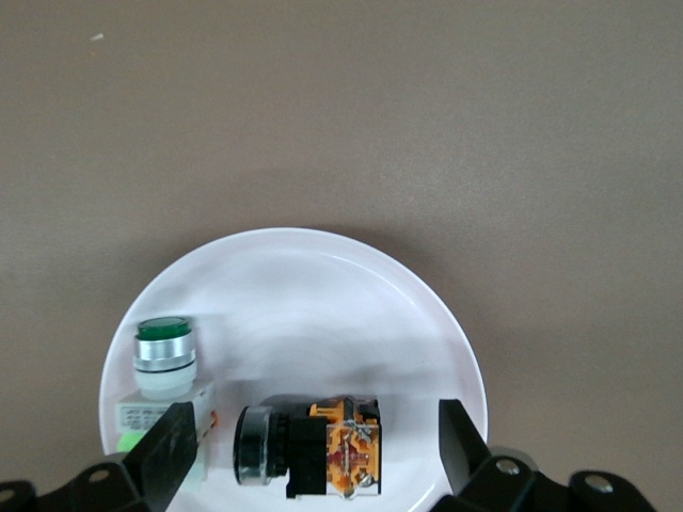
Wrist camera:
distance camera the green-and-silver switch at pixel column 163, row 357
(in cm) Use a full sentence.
Along the camera's viewing axis, the green-and-silver switch at pixel column 163, row 357 is 19.1cm out.
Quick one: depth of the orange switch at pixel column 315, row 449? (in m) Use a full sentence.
The orange switch at pixel column 315, row 449 has a depth from the camera of 0.187m.
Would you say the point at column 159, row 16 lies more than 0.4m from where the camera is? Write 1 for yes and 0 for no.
0
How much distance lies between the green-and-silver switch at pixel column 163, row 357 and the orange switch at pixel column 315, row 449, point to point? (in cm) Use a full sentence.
Measured in 3D, the distance from the green-and-silver switch at pixel column 163, row 357 to the orange switch at pixel column 315, row 449 is 8.2cm.
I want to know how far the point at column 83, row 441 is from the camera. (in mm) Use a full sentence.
The camera sees the point at column 83, row 441 at a depth of 224mm.
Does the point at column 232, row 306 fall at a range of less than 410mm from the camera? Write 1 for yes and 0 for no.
1
